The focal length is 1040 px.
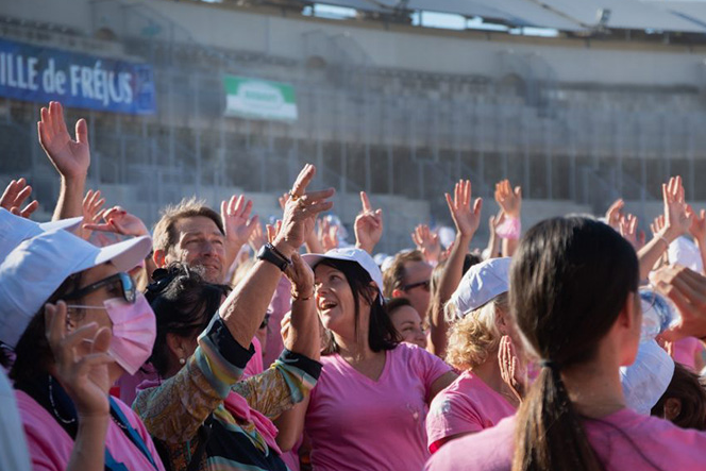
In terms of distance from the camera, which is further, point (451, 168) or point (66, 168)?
point (451, 168)

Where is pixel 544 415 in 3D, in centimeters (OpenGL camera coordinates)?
(40, -38, -217)

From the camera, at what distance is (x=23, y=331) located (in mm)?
2676

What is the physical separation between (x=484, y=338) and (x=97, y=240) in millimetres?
3209

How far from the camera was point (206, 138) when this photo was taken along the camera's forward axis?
28.1 meters

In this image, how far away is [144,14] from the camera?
92.4 feet

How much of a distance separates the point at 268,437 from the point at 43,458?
123cm

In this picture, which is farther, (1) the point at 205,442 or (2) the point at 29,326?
(1) the point at 205,442

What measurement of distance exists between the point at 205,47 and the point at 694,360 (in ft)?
78.7

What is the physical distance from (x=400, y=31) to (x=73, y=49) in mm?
12066

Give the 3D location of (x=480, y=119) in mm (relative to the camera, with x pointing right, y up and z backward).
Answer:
(4064, 3706, -33209)

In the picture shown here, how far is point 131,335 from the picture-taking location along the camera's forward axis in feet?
9.15

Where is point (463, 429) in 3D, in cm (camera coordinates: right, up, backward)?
(40, -71, -378)

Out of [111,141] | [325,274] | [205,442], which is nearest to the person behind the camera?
[205,442]

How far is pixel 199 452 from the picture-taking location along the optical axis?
3.33 m

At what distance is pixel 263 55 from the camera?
30.8 m

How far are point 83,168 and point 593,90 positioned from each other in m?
32.8

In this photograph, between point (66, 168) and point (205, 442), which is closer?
point (205, 442)

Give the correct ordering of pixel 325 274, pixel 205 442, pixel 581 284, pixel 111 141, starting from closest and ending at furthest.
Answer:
pixel 581 284
pixel 205 442
pixel 325 274
pixel 111 141

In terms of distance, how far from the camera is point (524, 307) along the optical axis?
2.25 meters

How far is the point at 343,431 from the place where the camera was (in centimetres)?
441

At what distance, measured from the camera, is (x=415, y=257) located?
7150 millimetres

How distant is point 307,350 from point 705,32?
37.4 meters
